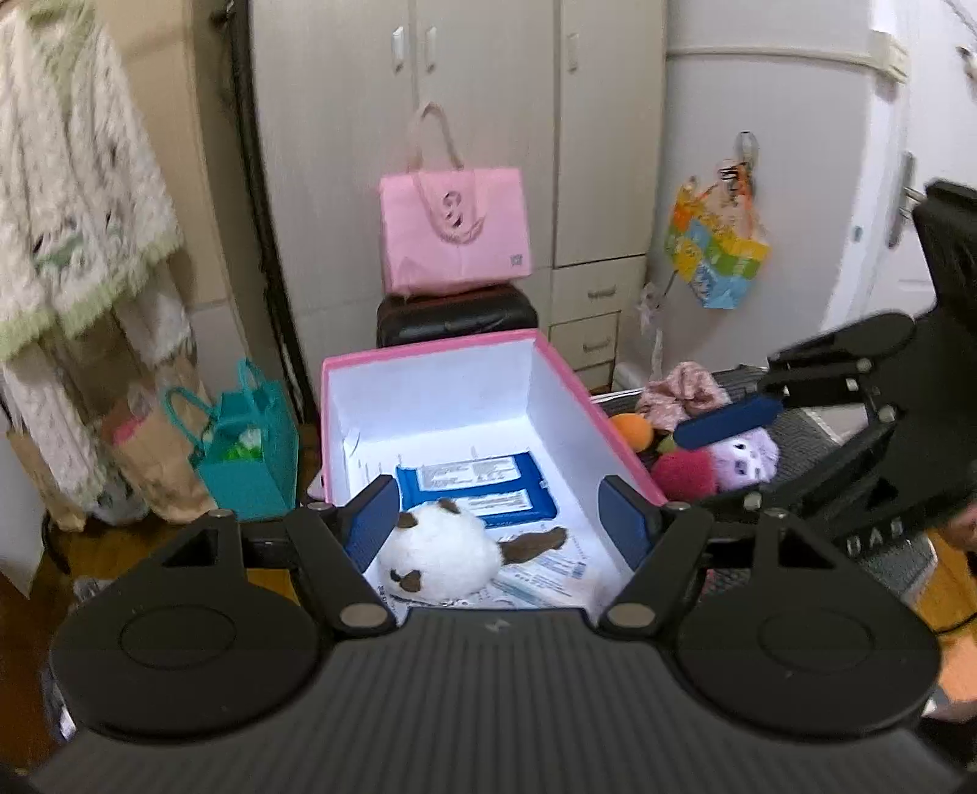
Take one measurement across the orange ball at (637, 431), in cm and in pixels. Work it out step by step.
Real size ≈ 4.3 cm
Edge pixels: (623, 413), (649, 446)
Size in pixels = √((649 − 623)² + (446 − 413)²) = 42 px
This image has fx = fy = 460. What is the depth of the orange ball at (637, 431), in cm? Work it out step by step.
Depth = focal length × real size / size in pixels = 460 × 4.3 / 42 = 47.1 cm
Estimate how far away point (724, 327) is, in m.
1.088
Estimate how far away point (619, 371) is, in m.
1.530
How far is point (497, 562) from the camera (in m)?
0.304
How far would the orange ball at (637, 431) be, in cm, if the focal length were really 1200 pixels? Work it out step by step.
Depth = focal length × real size / size in pixels = 1200 × 4.3 / 42 = 122.9 cm
